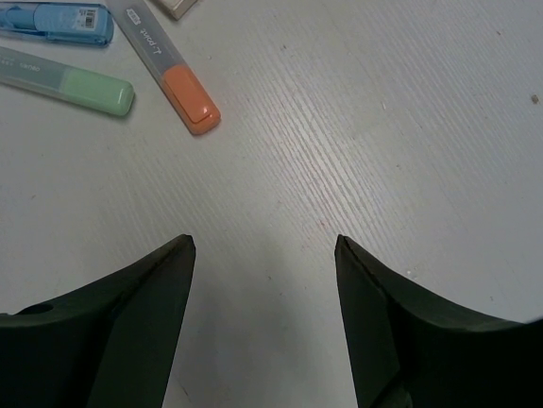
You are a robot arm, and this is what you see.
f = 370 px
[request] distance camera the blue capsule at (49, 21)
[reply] 10.0 inches
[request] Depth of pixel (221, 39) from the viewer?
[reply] 10.5 inches
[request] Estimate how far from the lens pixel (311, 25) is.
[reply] 10.5 inches
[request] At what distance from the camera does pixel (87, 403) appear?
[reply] 2.9 inches
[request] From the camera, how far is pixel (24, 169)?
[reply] 10.3 inches
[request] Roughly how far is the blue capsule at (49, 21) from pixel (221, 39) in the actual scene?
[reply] 4.6 inches
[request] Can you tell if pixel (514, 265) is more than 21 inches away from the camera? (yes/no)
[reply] no
